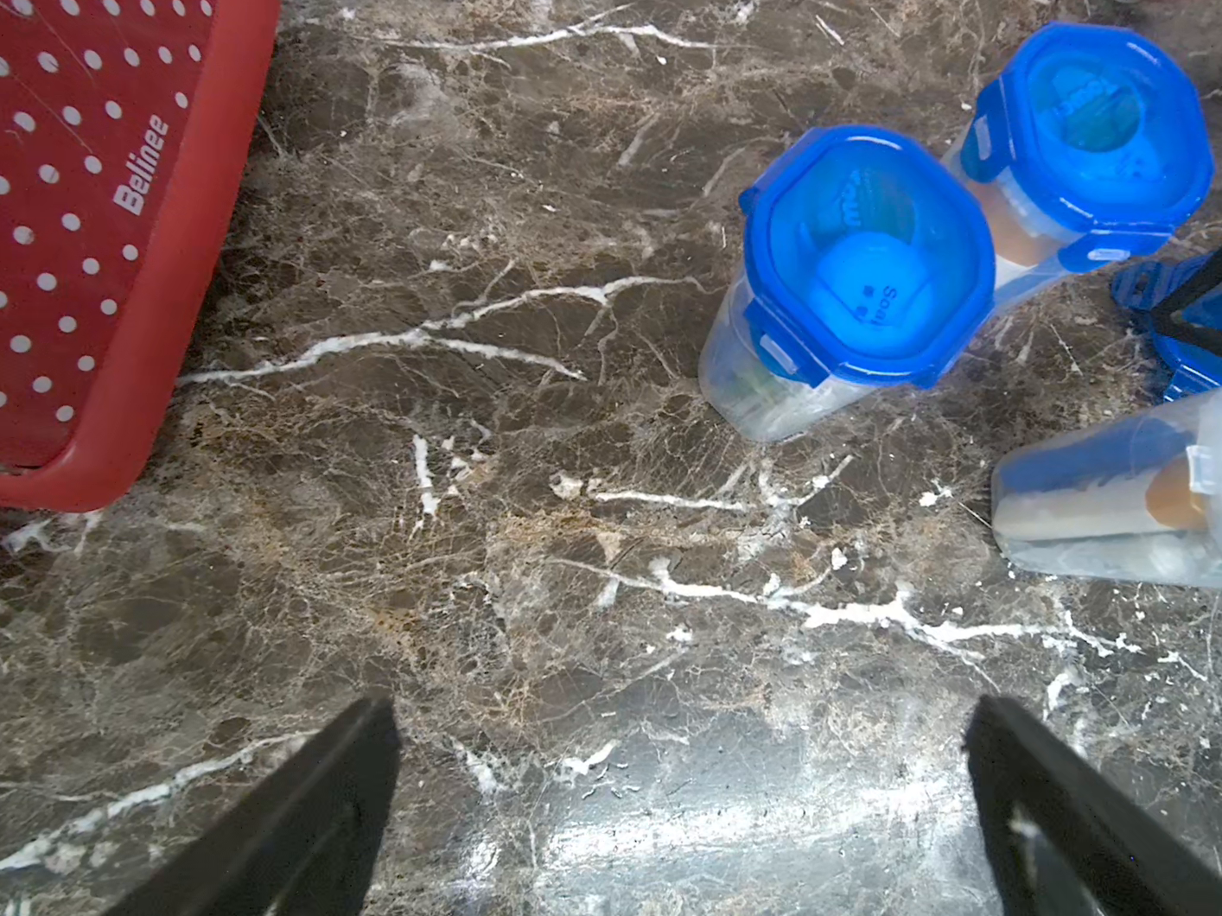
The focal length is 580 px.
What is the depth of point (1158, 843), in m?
0.07
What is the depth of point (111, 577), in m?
0.27
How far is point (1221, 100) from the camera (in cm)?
42.6
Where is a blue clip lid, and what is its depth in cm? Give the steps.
Location: (871, 251)
Opposite edges: (867, 126), (867, 384)
Apparent size = 384 − 126 = 258 px
Actual size ≈ 8.5 cm
Depth = focal length × actual size ÷ apparent size = 580 × 8.5 ÷ 258 = 19.1 cm
